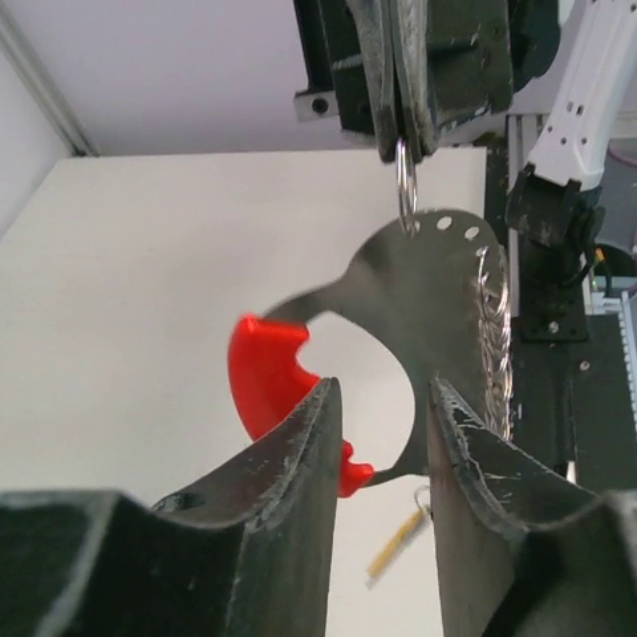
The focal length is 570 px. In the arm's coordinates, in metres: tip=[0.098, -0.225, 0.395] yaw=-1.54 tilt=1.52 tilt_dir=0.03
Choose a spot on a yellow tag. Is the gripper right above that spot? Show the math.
Yellow tag: at (401, 538)
Where the gripper would land: (446, 628)
Error right in the image ≈ -0.035 m
Error up in the image ≈ 0.074 m
Image right, in the arm's axes = (cos(yaw), sin(yaw)) = (cos(-1.54), sin(-1.54)) = (0.031, -1.000)
Image up, in the arm's axes = (-sin(yaw), cos(yaw)) = (1.000, 0.031)
Move = error right × image right + error up × image up = -0.035 × (0.031, -1.000) + 0.074 × (1.000, 0.031) = (0.073, 0.037) m
Target = tip + move = (0.098, -0.225) + (0.073, 0.037) = (0.171, -0.188) m
Length of the move = √(0.073² + 0.037²) = 0.082 m
Lined up (within 0.02 m)? 0.082 ≥ 0.02, so no
